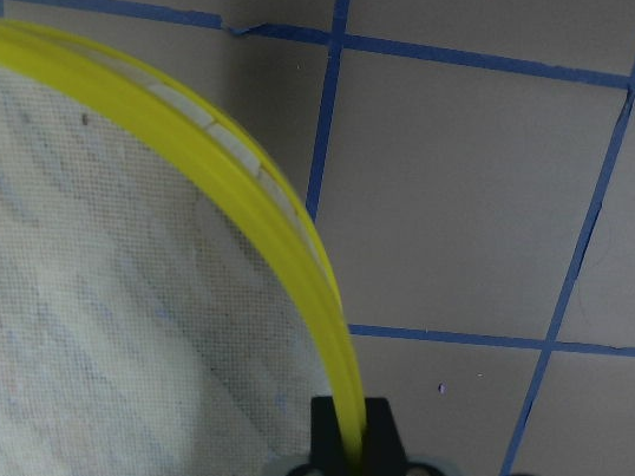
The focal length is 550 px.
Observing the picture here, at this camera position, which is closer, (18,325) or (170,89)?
(170,89)

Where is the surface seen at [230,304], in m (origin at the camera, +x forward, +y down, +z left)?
(0.164, 0.020, 0.026)

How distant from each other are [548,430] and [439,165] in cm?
30.4

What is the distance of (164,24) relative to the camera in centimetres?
38.3

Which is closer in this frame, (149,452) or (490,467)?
(149,452)

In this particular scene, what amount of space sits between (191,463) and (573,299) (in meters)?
0.413

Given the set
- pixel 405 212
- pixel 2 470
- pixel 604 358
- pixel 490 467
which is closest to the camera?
pixel 2 470

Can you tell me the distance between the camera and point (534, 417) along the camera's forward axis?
1.778ft

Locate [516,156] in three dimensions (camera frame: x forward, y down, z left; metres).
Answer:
(0.440, -0.066, -0.160)

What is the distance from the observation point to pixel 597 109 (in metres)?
0.431

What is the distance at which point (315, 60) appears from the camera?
0.401m

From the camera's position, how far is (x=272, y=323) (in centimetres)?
16.3

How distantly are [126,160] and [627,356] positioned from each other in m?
0.530

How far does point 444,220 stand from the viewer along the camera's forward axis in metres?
0.456

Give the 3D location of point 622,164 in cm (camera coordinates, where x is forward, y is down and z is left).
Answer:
(45.0, -6.1, -25.2)

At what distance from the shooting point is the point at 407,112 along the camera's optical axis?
0.420m

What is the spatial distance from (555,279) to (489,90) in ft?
0.597

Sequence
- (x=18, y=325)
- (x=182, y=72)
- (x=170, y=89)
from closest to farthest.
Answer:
(x=170, y=89)
(x=18, y=325)
(x=182, y=72)

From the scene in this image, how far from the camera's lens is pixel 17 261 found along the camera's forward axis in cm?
16.2

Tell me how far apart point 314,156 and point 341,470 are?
0.328m

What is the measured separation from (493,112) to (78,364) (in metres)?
0.358

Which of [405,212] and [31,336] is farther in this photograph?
[405,212]

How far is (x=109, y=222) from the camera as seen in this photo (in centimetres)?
15.6
